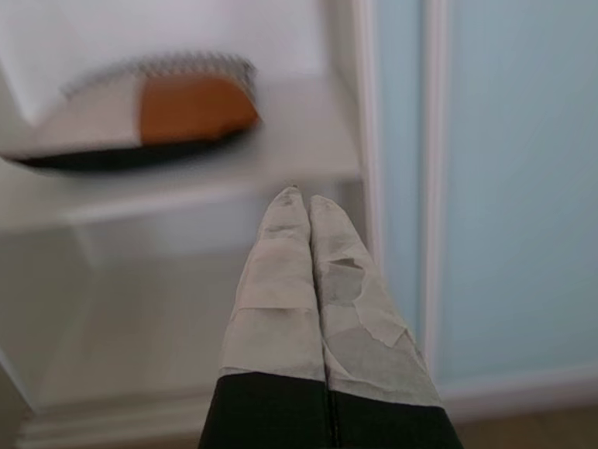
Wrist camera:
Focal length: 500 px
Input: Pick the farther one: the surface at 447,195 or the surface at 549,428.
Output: surface at 549,428
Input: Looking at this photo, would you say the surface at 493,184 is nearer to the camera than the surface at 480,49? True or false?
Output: false
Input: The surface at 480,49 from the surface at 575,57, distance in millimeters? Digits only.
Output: 129
